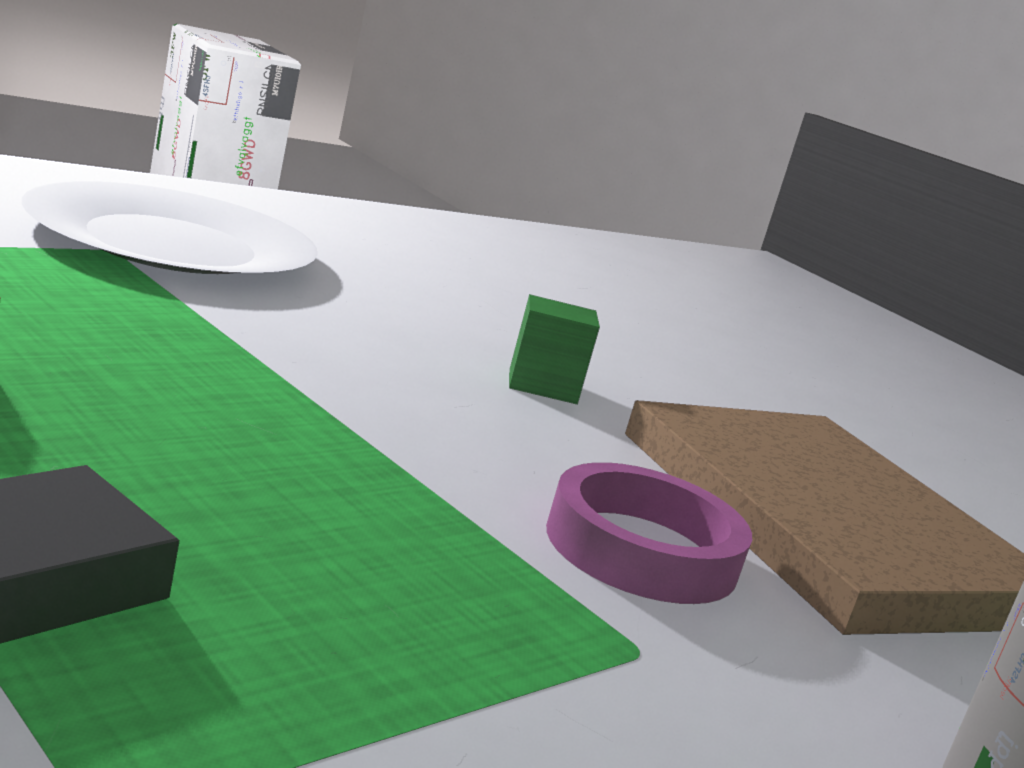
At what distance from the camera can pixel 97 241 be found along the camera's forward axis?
81.2 centimetres

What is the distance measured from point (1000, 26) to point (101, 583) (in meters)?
2.932

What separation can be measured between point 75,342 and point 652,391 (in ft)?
1.251

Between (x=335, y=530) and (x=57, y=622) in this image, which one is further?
(x=335, y=530)

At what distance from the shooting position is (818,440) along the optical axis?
0.754m

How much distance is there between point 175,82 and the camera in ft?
5.822

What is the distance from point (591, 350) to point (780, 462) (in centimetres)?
14.1

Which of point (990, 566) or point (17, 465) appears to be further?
point (990, 566)

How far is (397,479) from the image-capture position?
0.605 m

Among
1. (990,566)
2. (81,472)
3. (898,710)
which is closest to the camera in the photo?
(81,472)

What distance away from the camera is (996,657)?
44.2cm

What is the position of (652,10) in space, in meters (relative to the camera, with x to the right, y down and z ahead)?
(0.446, -1.187, 3.863)

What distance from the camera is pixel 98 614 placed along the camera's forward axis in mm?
432

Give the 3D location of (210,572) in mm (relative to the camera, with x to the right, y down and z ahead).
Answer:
(-119, 75, 480)

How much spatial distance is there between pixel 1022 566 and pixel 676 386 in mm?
290

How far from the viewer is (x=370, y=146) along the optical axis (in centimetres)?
531.2

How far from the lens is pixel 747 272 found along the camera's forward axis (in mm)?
1325

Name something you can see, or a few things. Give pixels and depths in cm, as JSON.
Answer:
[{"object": "box", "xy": [839, 519], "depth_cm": 63.8}]
